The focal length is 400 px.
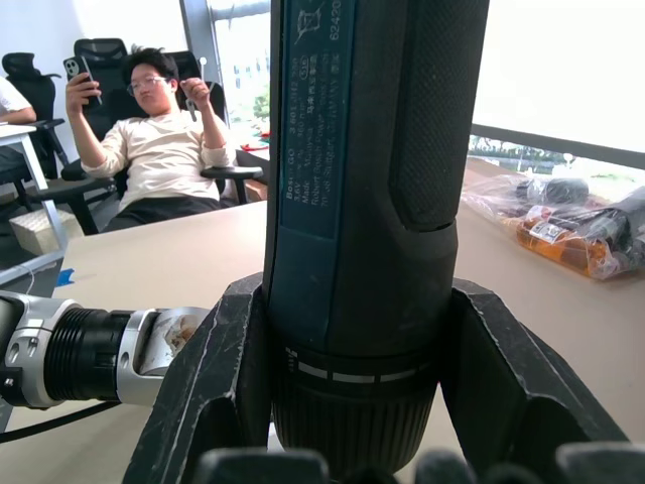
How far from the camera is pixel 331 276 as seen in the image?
67 mm

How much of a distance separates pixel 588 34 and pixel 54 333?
0.978 meters

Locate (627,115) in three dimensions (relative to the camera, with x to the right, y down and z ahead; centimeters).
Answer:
(57.3, -22.6, 74.0)

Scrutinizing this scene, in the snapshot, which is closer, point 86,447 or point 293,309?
point 293,309

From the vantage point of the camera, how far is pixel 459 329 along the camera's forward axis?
77 mm

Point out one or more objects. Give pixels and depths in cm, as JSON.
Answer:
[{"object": "seated person", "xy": [152, 142], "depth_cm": 149.8}]

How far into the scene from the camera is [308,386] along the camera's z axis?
76 mm

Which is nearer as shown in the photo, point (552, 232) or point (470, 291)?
point (470, 291)

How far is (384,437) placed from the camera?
0.079m

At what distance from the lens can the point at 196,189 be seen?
1.428 metres

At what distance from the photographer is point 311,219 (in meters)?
0.066

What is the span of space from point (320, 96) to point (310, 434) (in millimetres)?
65

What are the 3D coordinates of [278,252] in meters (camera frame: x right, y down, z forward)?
(-0.008, 0.003, 0.072)

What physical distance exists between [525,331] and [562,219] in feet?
1.636

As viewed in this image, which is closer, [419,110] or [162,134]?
[419,110]

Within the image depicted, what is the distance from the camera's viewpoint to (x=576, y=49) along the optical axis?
0.796 metres

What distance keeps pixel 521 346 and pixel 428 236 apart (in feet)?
0.075

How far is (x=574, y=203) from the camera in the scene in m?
0.520
